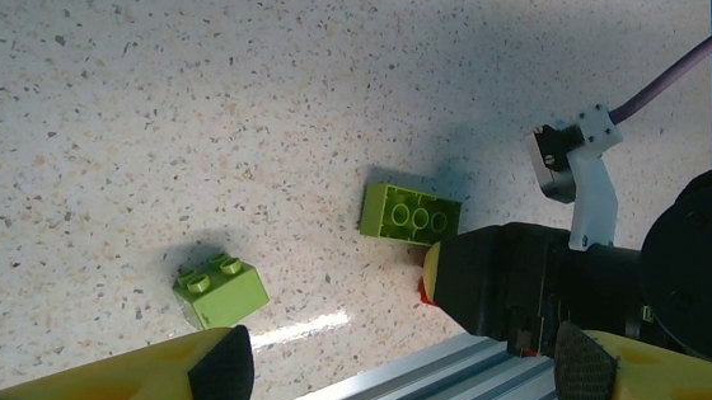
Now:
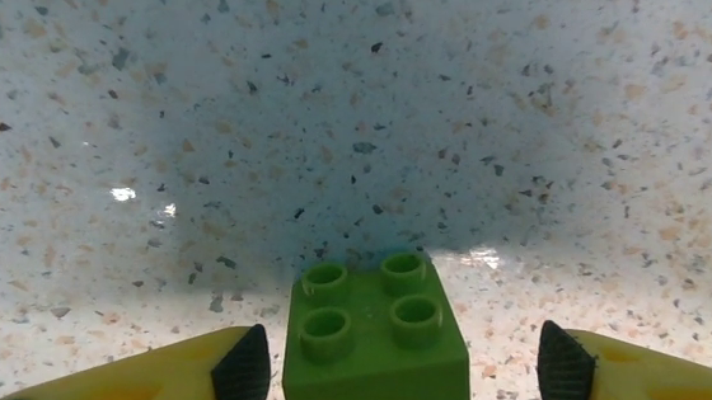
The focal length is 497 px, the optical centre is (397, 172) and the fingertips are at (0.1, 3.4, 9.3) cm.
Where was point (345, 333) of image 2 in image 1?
[207, 277]
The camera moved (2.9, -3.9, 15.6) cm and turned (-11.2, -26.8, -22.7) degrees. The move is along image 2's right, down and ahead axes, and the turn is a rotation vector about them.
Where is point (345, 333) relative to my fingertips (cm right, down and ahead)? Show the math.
Same point in image 1: (207, 277)
Lens distortion: small
Without the rotation = (207, 277) rotated by (11.2, 26.8, 22.7) degrees = (439, 145)
Shift in y = 145 - 333 = -188 px
Pixels from centre = 145 - 172 = -27 px
Depth = (focal length * move down - pixels from centre * move ahead) / shift = (497 * (-3.9) - (-27) * 15.6) / (-188) = (-1938.3 - (-421.2)) / (-188) = -1517.1 / (-188) = 8.1 cm
Right of the camera = (x - centre x) * depth / focal length = (345 - 397) * 8.1 / 497 = -0.8 cm
Down from the camera = (y - centre y) * depth / focal length = (333 - 172) * 8.1 / 497 = 2.6 cm
From the fingertips = (right, down, depth) - fingertips = (-0.8, 2.6, 8.1) - (0.1, 3.4, 9.3) = (-0.9, -0.8, -1.2) cm
Between the fingers? maybe
